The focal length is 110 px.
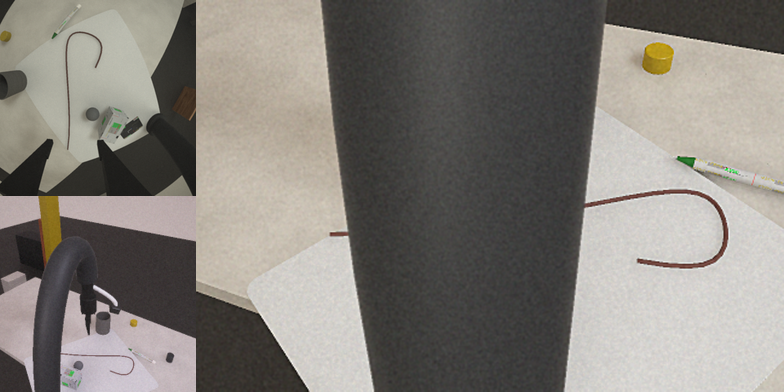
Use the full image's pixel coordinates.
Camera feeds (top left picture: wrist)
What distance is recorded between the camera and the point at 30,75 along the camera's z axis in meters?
0.27

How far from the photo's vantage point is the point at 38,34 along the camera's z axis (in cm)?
24.0

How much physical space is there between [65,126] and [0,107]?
0.28 meters

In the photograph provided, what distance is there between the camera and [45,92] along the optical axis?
29.1cm

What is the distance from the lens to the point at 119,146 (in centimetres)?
37.5

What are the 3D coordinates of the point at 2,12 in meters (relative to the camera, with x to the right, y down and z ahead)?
(-1.255, -1.217, 0.660)

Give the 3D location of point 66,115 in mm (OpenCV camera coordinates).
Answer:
(-99, 55, 318)

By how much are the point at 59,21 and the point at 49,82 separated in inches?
7.45

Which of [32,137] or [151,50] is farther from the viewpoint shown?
[32,137]

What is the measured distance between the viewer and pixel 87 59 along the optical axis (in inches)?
10.95

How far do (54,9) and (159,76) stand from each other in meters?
1.27

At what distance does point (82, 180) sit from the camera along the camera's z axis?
158.4cm

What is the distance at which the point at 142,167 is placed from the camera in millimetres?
1613

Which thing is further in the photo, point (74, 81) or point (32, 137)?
point (32, 137)

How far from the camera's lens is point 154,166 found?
5.488ft

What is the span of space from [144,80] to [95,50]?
17.6 centimetres

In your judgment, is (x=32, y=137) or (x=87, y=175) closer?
(x=32, y=137)
